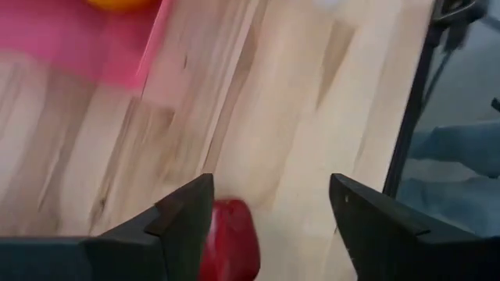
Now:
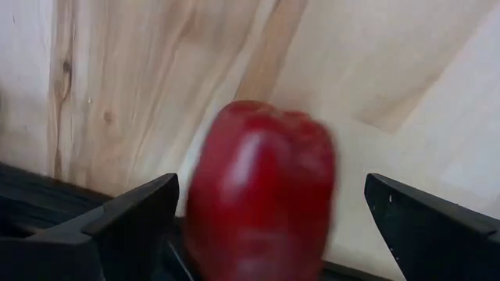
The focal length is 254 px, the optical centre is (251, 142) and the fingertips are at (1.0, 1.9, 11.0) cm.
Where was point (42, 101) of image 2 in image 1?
[83, 224]
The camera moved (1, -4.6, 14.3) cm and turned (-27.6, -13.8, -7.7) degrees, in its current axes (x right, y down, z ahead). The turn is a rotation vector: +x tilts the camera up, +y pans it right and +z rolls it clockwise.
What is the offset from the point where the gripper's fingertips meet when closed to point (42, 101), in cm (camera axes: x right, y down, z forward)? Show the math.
In image 1: (83, 224)
Lens distortion: small
With the camera's turn undone = (83, 224) rotated by (27.6, 13.8, 7.7) degrees = (162, 80)
Parallax in x = 162 − 42 = 120 px
Pixels from centre = 162 − 251 = -89 px
Depth = (focal length × move right − pixels from centre × move ahead) ÷ parallax = (254 × 1 − (-89) × 14.3) ÷ 120 = (254 − (-1272.7)) ÷ 120 = 1526.7 ÷ 120 = 12.7 cm
Right of the camera ≈ -10.6 cm
Down from the camera ≈ -2.1 cm
Offset = (right, down, depth) − fingertips = (-10.6, -2.1, 12.7) − (1.0, 1.9, 11.0) = (-11.6, -4.0, 1.7) cm
Between the fingers? no
